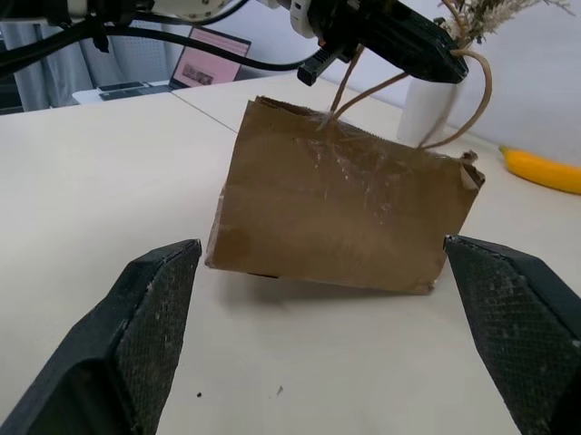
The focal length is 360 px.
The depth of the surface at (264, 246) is 26.5 cm.
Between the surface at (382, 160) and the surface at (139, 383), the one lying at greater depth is the surface at (382, 160).
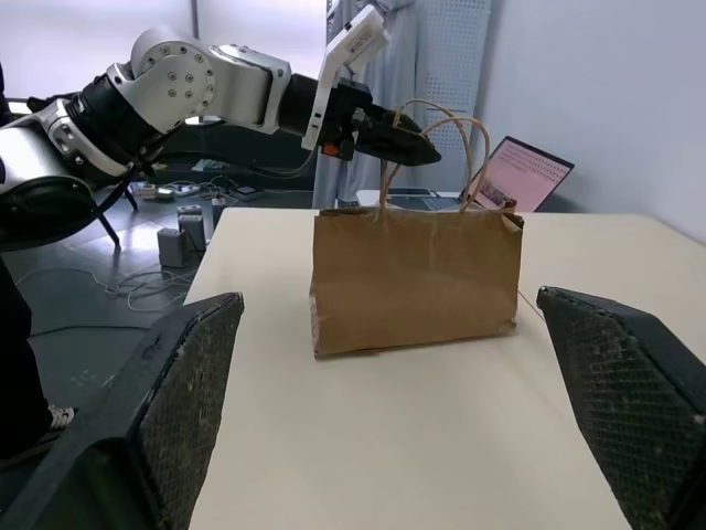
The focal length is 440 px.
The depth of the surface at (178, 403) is 6.7 cm.
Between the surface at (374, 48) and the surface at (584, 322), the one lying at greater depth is the surface at (374, 48).
